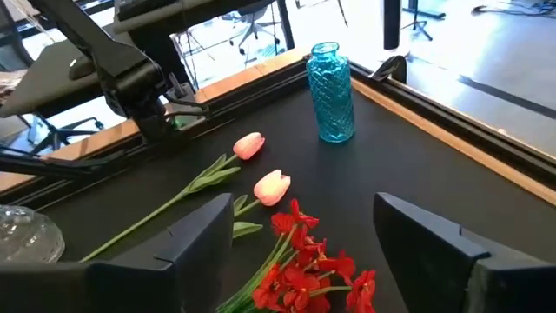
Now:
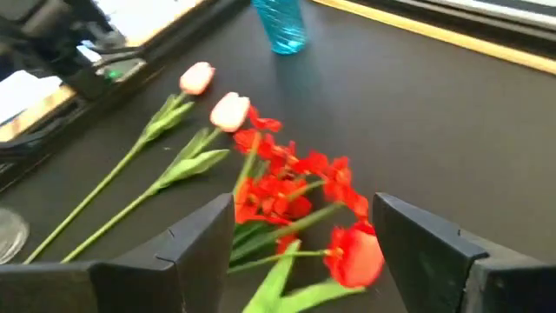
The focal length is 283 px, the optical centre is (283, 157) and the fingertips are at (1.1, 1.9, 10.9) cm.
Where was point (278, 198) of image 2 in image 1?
[300, 293]
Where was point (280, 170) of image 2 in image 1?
[308, 264]
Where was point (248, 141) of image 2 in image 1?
[284, 225]
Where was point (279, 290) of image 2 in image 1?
out of view
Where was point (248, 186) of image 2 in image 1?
[274, 272]
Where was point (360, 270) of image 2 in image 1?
out of view
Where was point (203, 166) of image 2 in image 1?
[236, 234]
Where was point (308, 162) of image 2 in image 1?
[337, 263]
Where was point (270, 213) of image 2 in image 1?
[290, 307]
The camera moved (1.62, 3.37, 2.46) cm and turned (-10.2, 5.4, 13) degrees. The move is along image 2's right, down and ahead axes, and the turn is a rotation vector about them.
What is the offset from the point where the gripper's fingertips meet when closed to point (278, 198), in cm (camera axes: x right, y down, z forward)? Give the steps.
Same point in image 1: (300, 293)
Lens distortion: small
Corrected for the turn = (300, 293) rotated by (10.2, -5.4, -13) degrees = (296, 231)
Parallax in y = 231 - 198 = 33 px
Pixels from centre = 231 - 157 = 74 px
Depth = (focal length * move down - pixels from centre * move ahead) / parallax = (283 * 3.37 - 74 * 2.46) / 33 = (953.71 - 182.04) / 33 = 771.67 / 33 = 23.4 cm
Right of the camera = (x - centre x) * depth / focal length = (278 - 283) * 23.4 / 283 = -0.4 cm
Down from the camera = (y - centre y) * depth / focal length = (198 - 157) * 23.4 / 283 = 3.4 cm
From the fingertips = (right, down, depth) - fingertips = (-0.4, 3.4, 23.4) - (1.1, 1.9, 10.9) = (-1.5, 1.5, 12.5) cm
Between the fingers? no
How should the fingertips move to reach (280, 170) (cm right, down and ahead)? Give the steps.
Same point in image 1: (308, 264)
Lens distortion: small
Corrected for the turn = (308, 264) rotated by (10.2, -5.4, -13) degrees = (298, 204)
Parallax in y = 204 - 170 = 34 px
Pixels from centre = 204 - 157 = 47 px
Depth = (focal length * move down - pixels from centre * move ahead) / parallax = (283 * 3.37 - 47 * 2.46) / 34 = (953.71 - 115.62) / 34 = 838.09 / 34 = 24.6 cm
Right of the camera = (x - centre x) * depth / focal length = (280 - 283) * 24.6 / 283 = -0.3 cm
Down from the camera = (y - centre y) * depth / focal length = (170 - 157) * 24.6 / 283 = 1.1 cm
From the fingertips = (right, down, depth) - fingertips = (-0.3, 1.1, 24.6) - (1.1, 1.9, 10.9) = (-1.4, -0.8, 13.7) cm
Between the fingers? no
